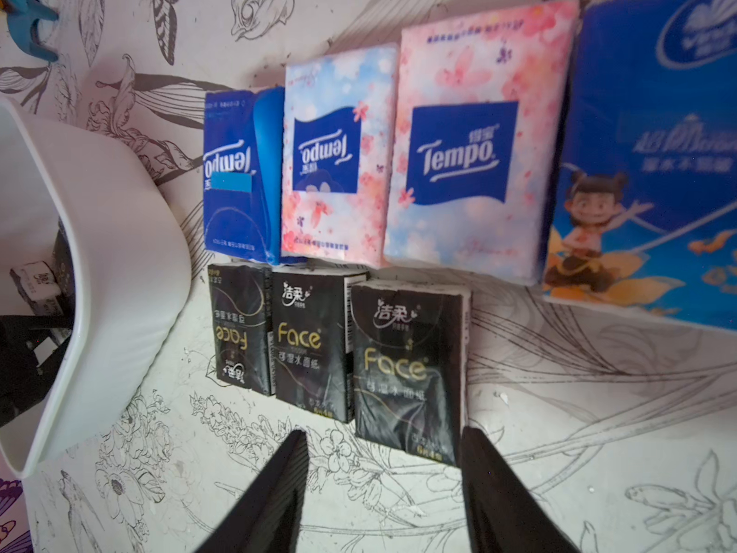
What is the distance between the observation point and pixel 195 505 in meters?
0.256

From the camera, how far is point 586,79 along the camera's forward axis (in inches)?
3.08

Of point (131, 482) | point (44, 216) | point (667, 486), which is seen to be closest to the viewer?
point (667, 486)

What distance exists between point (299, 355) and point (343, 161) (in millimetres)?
85

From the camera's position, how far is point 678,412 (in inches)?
3.80

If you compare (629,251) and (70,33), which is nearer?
(629,251)

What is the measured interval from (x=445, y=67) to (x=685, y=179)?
70mm

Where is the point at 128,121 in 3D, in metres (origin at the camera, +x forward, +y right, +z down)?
(0.248, -0.185, -0.111)

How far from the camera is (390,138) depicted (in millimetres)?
111

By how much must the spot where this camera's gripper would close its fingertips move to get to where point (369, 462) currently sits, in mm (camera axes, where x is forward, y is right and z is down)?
(67, -5, 41)

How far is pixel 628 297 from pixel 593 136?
0.133 feet

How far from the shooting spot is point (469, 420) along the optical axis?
133 mm

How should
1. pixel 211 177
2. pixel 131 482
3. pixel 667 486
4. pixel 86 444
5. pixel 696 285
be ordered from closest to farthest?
1. pixel 696 285
2. pixel 667 486
3. pixel 211 177
4. pixel 131 482
5. pixel 86 444

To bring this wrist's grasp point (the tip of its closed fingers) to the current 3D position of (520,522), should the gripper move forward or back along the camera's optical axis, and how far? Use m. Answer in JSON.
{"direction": "back", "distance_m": 0.036}

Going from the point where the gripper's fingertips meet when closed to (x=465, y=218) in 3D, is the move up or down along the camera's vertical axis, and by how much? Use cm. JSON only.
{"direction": "up", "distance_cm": 6.6}

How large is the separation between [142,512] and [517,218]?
39.9cm

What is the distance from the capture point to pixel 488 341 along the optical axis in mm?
125

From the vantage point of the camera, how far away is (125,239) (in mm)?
181

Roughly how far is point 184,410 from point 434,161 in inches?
10.14

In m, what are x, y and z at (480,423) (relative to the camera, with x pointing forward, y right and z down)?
(0.131, 0.048, 0.058)

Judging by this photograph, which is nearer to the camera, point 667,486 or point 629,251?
point 629,251

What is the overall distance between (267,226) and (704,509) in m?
0.185

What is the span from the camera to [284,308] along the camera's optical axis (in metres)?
0.152

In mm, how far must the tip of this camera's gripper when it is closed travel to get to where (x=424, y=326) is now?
40

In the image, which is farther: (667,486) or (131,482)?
(131,482)

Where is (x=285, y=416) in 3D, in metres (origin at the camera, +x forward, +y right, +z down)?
(0.192, -0.050, 0.079)

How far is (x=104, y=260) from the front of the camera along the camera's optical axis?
0.552ft
